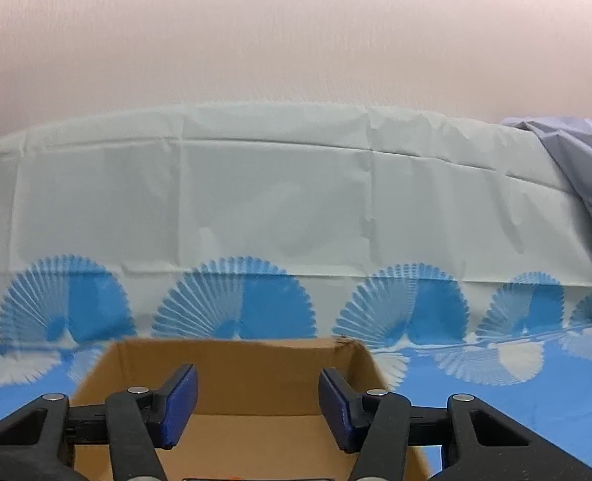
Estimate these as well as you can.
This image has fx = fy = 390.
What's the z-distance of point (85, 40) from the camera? That's 689 millimetres.
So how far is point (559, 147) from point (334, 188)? That's roughly 556 millimetres.
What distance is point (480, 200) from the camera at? 693 millimetres from the camera.
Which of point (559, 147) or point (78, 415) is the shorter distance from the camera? Point (78, 415) is nearer.
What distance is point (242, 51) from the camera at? Close to 750 millimetres.
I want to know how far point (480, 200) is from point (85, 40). Roughly 890 millimetres in a straight line.
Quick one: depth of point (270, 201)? That's 633 millimetres.
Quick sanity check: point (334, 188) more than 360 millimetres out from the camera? yes
